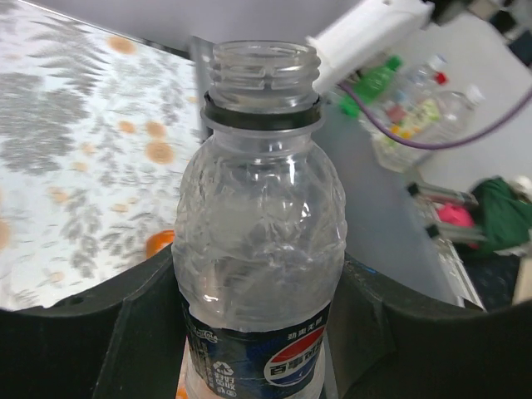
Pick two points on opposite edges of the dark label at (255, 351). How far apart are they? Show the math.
Actual size ≈ 4.3 cm
Edges: (190, 349), (318, 353)
Size in pixels = √((318 - 190)² + (353 - 349)²) = 128 px
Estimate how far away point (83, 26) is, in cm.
50.3
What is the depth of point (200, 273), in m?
0.090
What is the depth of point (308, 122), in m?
0.082
